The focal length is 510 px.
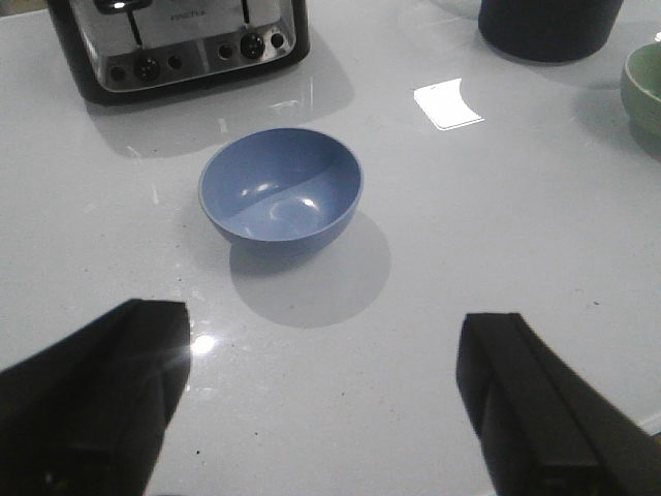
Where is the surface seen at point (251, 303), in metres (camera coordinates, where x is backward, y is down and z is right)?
(-0.404, 0.062, -0.064)

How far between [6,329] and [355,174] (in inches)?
11.79

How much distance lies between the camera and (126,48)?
0.528 m

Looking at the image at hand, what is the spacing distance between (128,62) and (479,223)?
1.291 feet

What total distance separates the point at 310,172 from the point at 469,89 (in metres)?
0.237

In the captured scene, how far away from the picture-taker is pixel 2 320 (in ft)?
1.310

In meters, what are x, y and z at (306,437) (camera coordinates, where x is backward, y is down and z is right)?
(-0.335, 0.140, -0.017)

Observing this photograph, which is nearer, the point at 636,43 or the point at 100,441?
the point at 100,441

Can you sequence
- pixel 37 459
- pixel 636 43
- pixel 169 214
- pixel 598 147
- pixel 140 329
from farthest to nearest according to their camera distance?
pixel 636 43 > pixel 598 147 > pixel 169 214 > pixel 140 329 > pixel 37 459

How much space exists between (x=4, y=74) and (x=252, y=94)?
0.319 meters

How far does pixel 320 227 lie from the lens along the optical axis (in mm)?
443

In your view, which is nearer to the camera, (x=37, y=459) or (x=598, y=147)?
(x=37, y=459)

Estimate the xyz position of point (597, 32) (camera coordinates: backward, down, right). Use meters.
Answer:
(-0.593, -0.223, 0.309)

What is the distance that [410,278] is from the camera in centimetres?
41.3

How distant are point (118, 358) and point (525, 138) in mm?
508

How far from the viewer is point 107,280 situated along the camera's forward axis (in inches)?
16.61

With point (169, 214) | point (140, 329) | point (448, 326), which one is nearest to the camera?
point (140, 329)

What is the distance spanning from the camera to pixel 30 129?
22.00 inches

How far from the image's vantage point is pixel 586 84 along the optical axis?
583mm

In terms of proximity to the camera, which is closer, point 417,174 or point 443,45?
point 417,174

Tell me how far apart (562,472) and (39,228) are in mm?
492

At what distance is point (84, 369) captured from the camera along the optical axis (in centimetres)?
8.2

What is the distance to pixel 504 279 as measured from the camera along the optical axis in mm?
409
